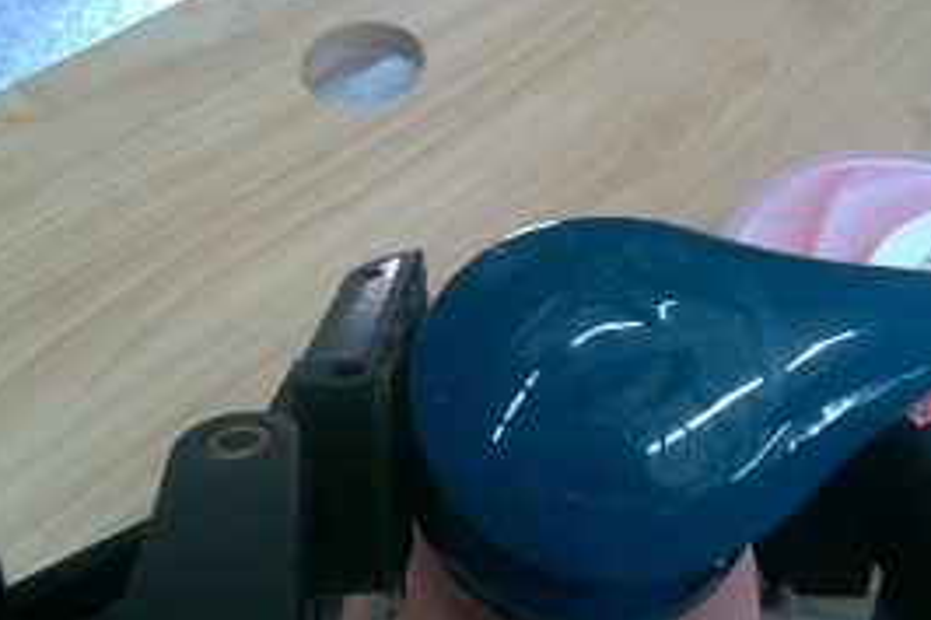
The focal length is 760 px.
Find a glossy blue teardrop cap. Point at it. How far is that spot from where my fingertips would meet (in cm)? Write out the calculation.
Where the fingertips would meet: at (562, 342), depth: about 11.4 cm
Glossy blue teardrop cap: at (659, 369), depth: about 7.1 cm
Forward = object depth - fingertip depth = 7.1 - 11.4 = -4.3 cm
Right of the fingertips: about 0.6 cm
Down from the fingertips: about 0.0 cm
Straight-line distance = sqrt(forward^2 + right^2 + down^2) = sqrt((-4.3)^2 + 0.6^2 + 0.0^2) = 4.3 cm
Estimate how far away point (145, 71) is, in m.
0.305
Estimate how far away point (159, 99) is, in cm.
29.7
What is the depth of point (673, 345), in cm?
7.2
